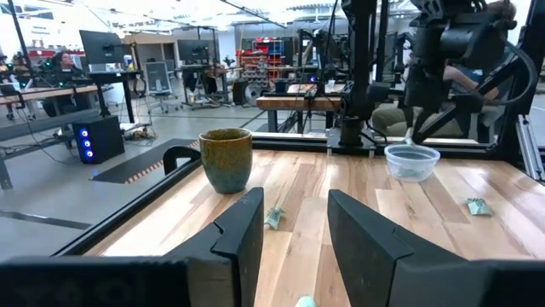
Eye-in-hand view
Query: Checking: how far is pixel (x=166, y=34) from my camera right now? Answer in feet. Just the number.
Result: 17.1
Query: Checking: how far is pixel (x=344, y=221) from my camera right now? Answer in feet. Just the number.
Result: 0.3
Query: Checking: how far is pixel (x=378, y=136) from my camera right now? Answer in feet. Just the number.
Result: 2.6
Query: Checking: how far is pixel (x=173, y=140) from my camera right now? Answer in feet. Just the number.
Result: 12.3
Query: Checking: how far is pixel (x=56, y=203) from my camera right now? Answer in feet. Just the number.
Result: 8.0
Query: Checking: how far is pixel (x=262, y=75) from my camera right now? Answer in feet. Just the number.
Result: 16.6
